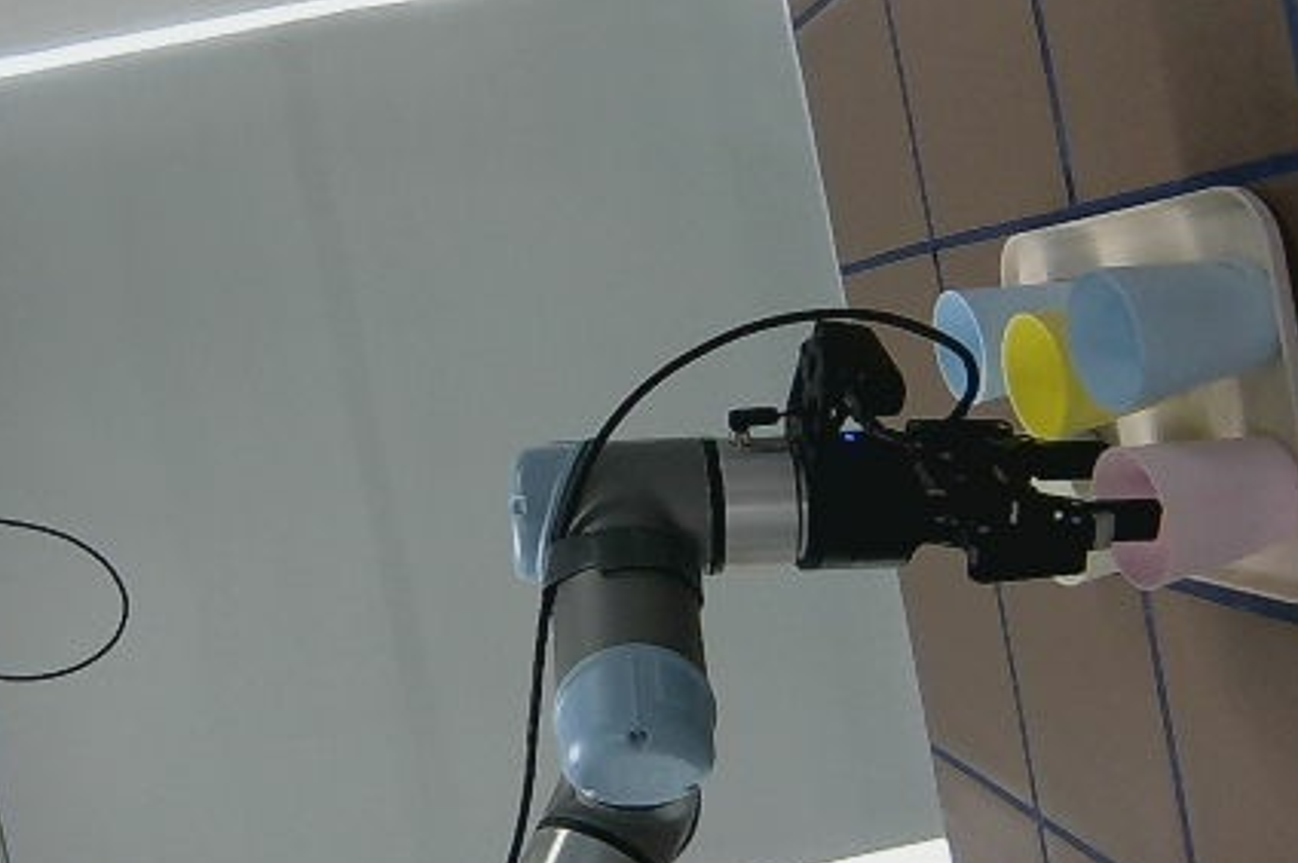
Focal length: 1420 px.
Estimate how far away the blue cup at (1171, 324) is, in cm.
72.1
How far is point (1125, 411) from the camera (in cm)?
73.8
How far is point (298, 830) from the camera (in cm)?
249.0
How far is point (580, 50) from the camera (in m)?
2.471
